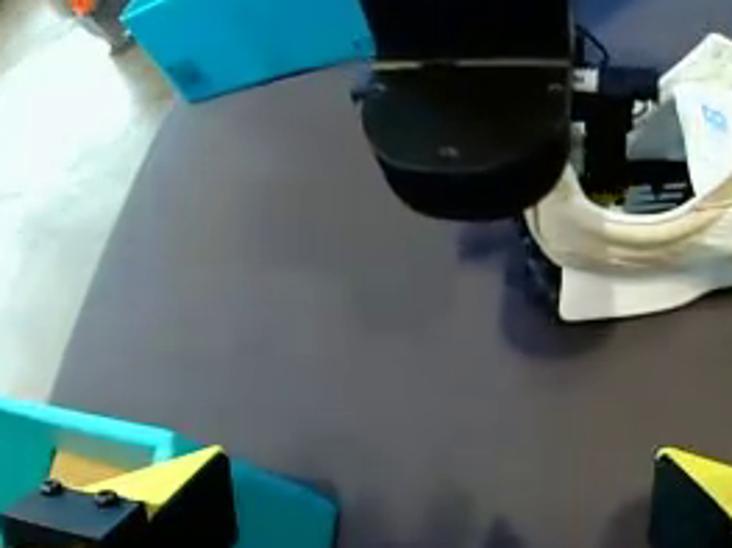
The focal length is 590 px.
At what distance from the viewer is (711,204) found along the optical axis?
0.23 m

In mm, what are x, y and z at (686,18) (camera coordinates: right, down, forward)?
(264, -215, 407)

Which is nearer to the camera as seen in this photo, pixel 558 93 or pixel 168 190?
pixel 558 93

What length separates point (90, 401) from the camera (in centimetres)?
47.6

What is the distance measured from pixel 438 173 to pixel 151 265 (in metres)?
0.42

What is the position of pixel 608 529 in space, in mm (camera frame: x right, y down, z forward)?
(118, 133, 261)

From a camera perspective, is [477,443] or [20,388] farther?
[20,388]

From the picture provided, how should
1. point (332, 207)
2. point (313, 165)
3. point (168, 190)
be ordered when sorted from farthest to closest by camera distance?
point (168, 190), point (313, 165), point (332, 207)

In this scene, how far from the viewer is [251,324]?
438 mm

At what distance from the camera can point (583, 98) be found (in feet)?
0.72

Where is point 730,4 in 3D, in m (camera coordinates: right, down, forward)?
(0.306, -0.230, 0.393)

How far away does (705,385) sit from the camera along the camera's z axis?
273mm

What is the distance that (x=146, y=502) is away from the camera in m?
0.09

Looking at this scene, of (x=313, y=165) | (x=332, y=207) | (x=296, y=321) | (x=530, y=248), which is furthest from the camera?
(x=313, y=165)

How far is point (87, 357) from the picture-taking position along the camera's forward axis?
50.8 cm

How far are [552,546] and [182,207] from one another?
44.5 centimetres

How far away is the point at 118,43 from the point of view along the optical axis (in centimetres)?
309.1

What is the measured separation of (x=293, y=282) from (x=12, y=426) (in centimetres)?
24.9

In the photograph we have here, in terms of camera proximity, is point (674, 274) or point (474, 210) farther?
point (674, 274)

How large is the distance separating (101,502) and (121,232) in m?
0.56

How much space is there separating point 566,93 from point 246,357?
1.039ft

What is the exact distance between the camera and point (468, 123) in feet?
0.58

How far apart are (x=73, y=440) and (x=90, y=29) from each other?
3355 mm
